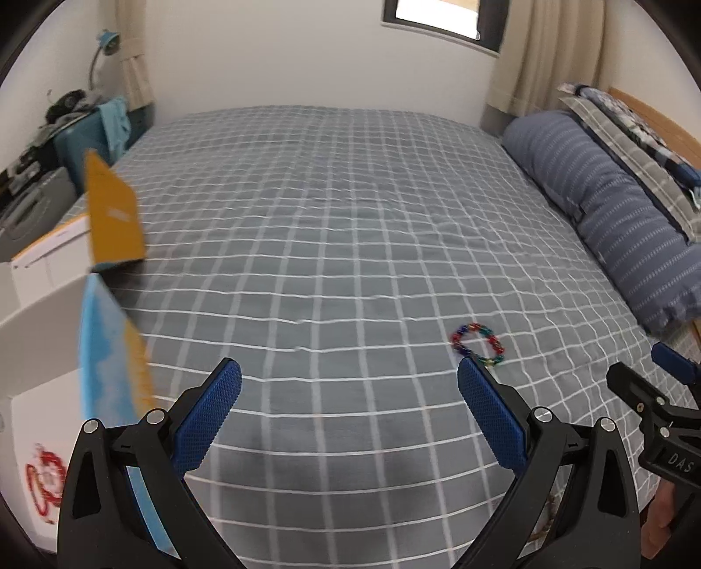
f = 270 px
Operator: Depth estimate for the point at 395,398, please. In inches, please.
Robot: Around 9in.
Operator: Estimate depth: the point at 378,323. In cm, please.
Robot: Maybe 31cm.
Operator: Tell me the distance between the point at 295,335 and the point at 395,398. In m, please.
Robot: About 0.12m, straight-line.
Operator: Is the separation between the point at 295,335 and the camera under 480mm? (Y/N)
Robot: Y.
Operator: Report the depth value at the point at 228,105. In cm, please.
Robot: 83cm, roughly.
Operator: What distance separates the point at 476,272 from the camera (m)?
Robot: That's 0.39m.
